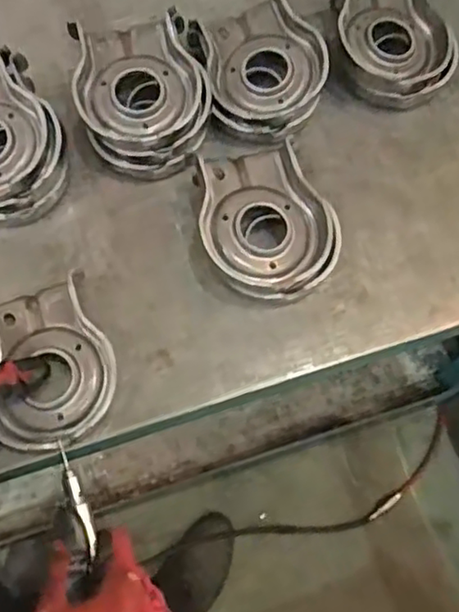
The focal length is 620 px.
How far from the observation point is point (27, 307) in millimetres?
494

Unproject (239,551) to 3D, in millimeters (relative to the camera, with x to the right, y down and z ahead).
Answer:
(18, 442, 1147)

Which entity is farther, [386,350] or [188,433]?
[188,433]

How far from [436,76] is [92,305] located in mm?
357

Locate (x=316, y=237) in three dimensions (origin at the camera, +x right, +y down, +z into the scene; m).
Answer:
(0.068, -0.054, 0.486)

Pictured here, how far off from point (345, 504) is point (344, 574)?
0.117 meters

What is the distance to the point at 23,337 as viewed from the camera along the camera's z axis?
1.571 ft

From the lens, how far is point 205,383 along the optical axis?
47.6 cm

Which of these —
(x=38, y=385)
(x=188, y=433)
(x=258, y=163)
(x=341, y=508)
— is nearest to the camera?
(x=38, y=385)

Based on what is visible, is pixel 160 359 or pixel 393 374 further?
pixel 393 374

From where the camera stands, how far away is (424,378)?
1088 millimetres

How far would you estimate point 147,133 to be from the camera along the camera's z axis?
19.99 inches

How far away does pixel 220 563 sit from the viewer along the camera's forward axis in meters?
1.104

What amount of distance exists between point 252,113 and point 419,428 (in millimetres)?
841

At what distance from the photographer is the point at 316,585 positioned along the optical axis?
1.128 metres

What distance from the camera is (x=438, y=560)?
3.640 feet

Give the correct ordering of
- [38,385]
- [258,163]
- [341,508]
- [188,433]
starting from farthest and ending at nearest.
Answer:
[341,508]
[188,433]
[258,163]
[38,385]

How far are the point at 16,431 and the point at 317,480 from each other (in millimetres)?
824

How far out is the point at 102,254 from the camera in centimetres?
51.3

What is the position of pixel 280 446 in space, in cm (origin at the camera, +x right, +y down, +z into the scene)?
(8.5, 23.3, 105.1)

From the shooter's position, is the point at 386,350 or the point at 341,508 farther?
the point at 341,508

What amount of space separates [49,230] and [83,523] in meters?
0.236

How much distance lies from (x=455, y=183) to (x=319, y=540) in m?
0.806
